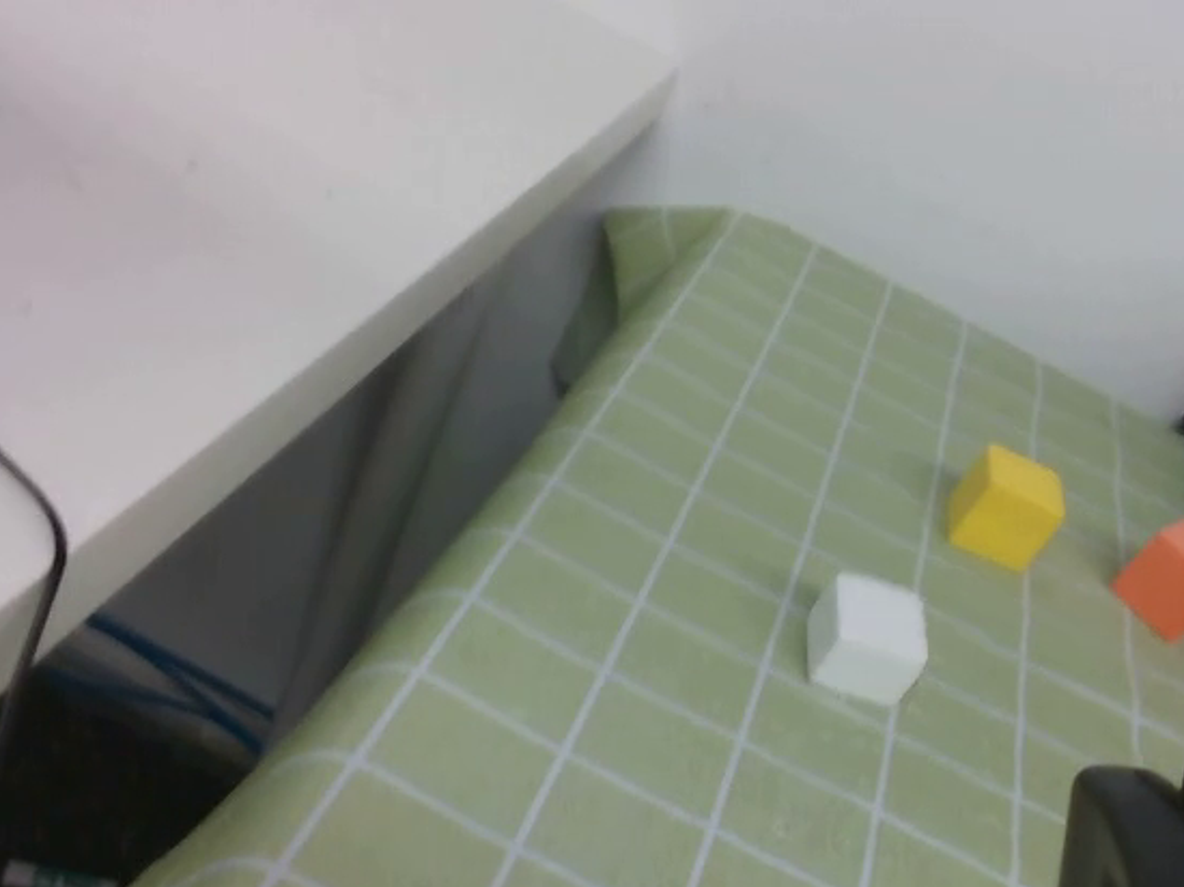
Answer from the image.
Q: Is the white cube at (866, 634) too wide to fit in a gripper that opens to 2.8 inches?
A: No.
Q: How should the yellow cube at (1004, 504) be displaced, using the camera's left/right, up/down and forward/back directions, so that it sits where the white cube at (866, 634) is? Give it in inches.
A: Left by 3.1 inches, down by 1.9 inches and back by 4.6 inches.
